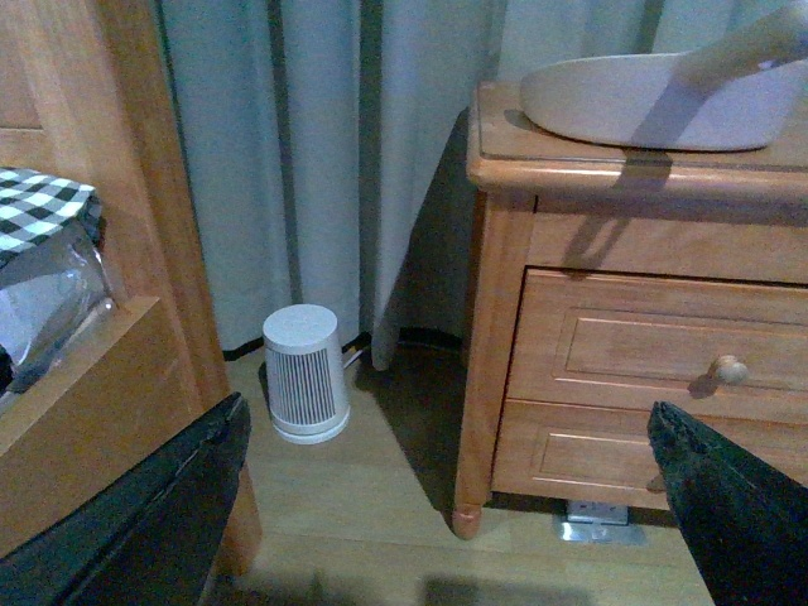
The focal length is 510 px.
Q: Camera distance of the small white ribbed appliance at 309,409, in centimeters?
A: 79.3 cm
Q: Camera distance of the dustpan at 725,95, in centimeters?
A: 36.0 cm
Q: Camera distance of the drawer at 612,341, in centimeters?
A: 45.3 cm
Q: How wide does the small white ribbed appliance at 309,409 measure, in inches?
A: 4.6 in
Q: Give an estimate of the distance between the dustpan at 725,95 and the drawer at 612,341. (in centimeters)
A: 21.0 cm
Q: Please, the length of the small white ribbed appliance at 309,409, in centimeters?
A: 22.1 cm
